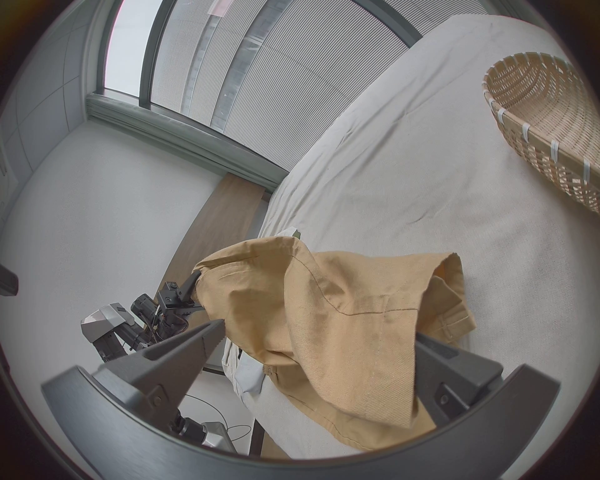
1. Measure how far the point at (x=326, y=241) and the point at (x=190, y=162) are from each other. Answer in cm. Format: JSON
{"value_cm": 157.0}
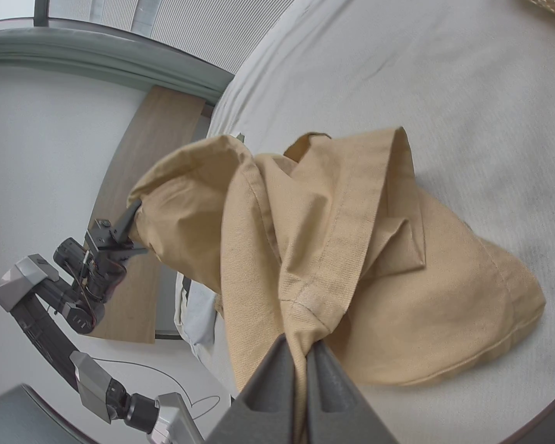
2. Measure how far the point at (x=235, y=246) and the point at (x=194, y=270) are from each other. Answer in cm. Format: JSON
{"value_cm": 13.9}
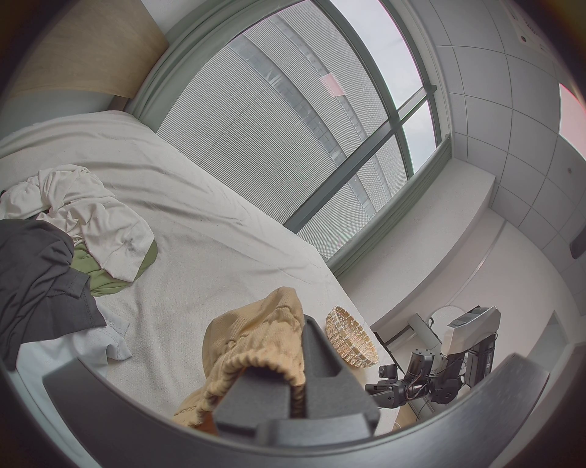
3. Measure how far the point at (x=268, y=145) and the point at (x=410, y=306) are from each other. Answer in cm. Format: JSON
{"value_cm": 267.8}
